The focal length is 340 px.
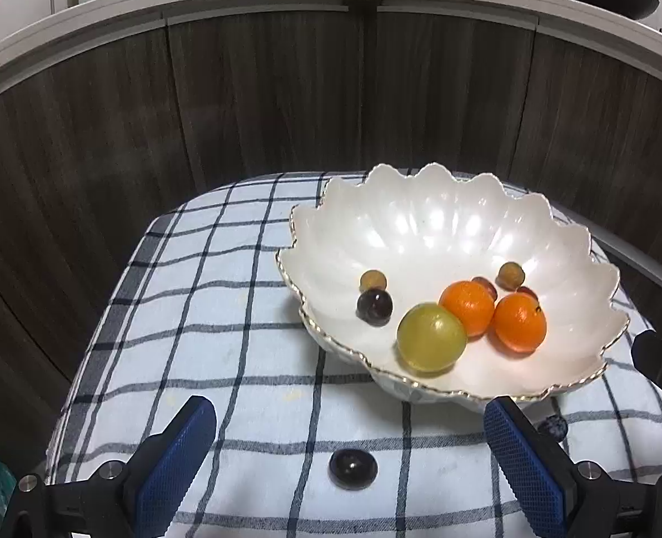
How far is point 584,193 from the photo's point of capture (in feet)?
1.575

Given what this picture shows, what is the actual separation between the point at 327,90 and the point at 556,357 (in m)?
0.670

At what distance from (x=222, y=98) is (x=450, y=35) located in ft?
1.427

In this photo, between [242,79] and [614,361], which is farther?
[242,79]

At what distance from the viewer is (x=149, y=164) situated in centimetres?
48.1

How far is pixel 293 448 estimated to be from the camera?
196 mm

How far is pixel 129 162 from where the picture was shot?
1.484ft

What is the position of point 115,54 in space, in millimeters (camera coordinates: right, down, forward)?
(-311, -317, 347)

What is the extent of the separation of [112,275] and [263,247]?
1.130 feet

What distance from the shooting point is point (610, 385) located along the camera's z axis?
0.204 m

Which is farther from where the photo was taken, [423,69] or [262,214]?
[423,69]

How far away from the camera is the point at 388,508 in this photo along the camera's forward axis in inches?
6.36

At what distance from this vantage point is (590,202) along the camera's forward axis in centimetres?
47.9

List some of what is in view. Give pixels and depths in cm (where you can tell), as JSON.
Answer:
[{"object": "blueberry", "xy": [552, 427]}, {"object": "white scalloped bowl", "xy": [465, 237], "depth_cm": 34.5}, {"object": "green fruit", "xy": [432, 337], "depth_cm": 20.6}, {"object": "dark grape", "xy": [352, 469], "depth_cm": 16.6}, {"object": "checked cloth", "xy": [220, 326], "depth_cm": 27.6}]

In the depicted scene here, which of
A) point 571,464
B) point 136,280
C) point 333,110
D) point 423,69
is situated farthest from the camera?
point 333,110

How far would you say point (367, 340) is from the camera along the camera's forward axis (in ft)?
0.822

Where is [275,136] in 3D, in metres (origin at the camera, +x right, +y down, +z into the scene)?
(-0.111, -0.266, 0.643)

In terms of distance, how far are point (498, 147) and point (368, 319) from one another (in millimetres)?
508
